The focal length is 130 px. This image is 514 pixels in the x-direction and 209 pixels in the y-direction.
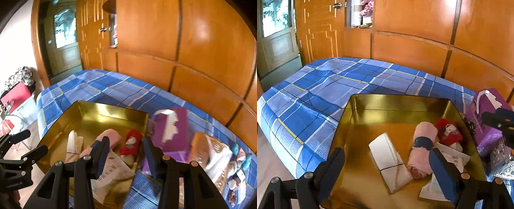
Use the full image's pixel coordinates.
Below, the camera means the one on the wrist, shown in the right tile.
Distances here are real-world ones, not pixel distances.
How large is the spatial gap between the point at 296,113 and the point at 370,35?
1.704 feet

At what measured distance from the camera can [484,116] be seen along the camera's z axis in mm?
140

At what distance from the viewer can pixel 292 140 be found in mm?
256

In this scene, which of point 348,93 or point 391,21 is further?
point 391,21

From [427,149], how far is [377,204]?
0.136m

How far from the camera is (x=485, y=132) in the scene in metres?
0.190

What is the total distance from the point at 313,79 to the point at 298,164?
0.385 metres

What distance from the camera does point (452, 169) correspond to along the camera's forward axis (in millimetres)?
73

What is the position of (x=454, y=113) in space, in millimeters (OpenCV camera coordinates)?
(183, 22, 309)

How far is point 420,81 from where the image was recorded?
1.649ft

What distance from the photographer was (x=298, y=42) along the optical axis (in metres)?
1.394

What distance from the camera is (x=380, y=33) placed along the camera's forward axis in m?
0.578

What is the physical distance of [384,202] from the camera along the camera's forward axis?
175 mm

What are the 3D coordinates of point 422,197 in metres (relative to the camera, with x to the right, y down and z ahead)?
(0.062, 0.155, 0.168)

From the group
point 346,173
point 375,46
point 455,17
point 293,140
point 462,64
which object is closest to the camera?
point 346,173

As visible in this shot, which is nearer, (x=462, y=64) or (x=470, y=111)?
(x=470, y=111)

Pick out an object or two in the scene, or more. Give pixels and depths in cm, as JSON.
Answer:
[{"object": "white folded cloth", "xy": [390, 162], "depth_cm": 20.9}, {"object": "blue plaid bed", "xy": [320, 97], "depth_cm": 39.2}, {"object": "printed paper sheet", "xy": [452, 156], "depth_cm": 21.3}]

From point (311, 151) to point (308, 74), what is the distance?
0.445 metres
